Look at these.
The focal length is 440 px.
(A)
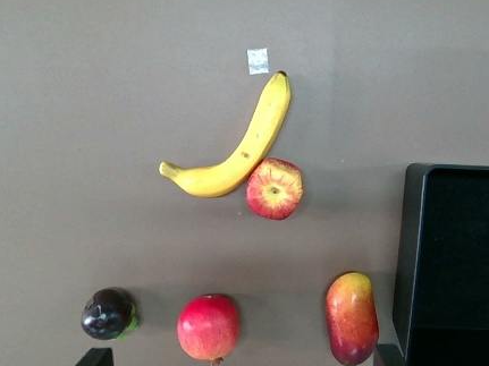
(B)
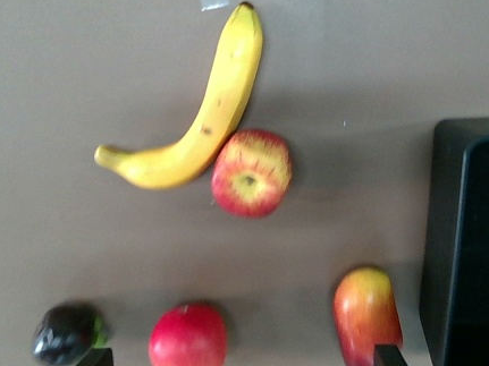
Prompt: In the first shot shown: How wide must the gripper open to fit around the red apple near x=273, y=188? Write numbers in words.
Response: Sixty-four millimetres.

